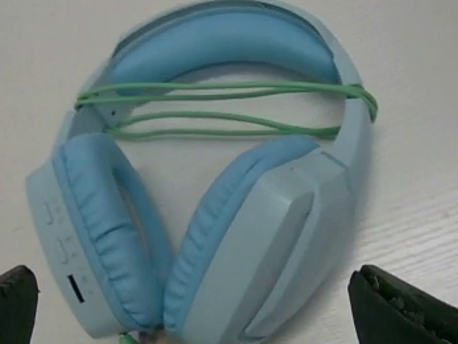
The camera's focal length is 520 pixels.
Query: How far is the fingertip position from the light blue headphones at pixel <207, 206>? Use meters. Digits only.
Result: 0.084
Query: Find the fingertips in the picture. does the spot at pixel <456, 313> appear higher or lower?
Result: lower
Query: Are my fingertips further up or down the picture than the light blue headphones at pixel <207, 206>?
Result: down
